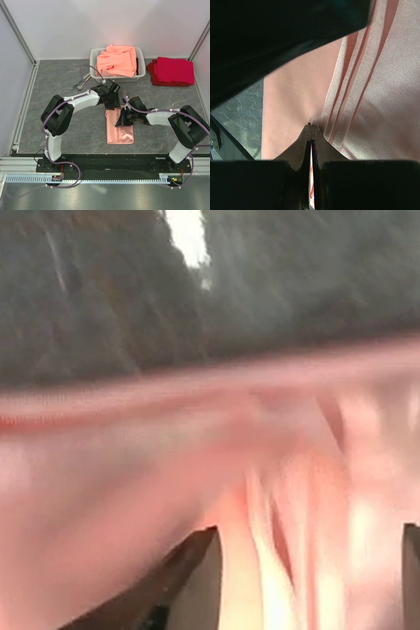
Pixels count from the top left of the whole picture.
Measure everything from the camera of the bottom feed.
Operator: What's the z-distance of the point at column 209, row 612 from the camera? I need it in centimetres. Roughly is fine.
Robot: The camera is 13 centimeters from the point at column 209, row 612.
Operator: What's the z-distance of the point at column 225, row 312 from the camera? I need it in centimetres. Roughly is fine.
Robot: The camera is 15 centimeters from the point at column 225, row 312.
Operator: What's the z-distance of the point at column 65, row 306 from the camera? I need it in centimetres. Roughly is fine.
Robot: The camera is 14 centimeters from the point at column 65, row 306.
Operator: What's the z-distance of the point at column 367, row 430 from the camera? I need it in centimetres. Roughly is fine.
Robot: The camera is 17 centimeters from the point at column 367, row 430.
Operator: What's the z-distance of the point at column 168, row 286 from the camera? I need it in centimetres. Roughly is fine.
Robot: The camera is 14 centimeters from the point at column 168, row 286.
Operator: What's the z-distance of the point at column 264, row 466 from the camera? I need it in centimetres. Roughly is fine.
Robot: The camera is 16 centimeters from the point at column 264, row 466.
